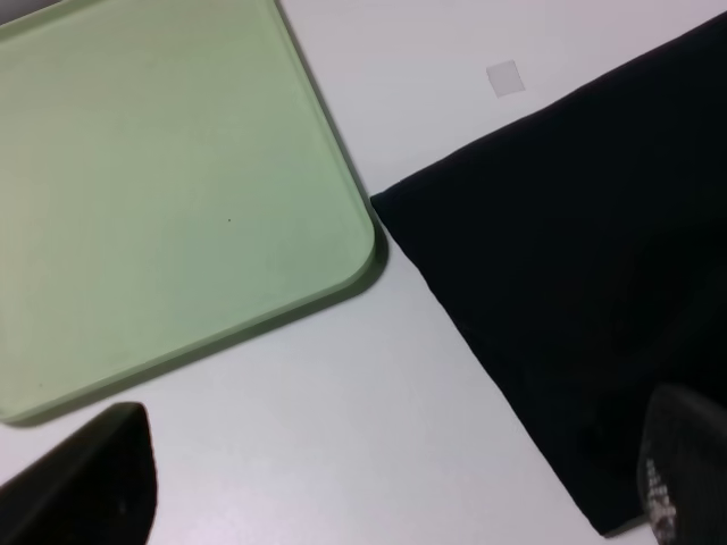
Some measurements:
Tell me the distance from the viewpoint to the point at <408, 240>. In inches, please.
The camera is 16.4 in from the point at <408, 240>.

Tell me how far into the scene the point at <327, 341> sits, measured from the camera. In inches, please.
It's roughly 15.7 in from the lens.

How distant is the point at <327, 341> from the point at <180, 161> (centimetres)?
That's roughly 18.4 cm.

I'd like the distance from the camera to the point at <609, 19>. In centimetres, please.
I'd say 47.9 cm.

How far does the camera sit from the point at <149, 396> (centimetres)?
Approximately 40.3 cm.

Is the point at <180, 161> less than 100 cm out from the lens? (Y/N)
Y.

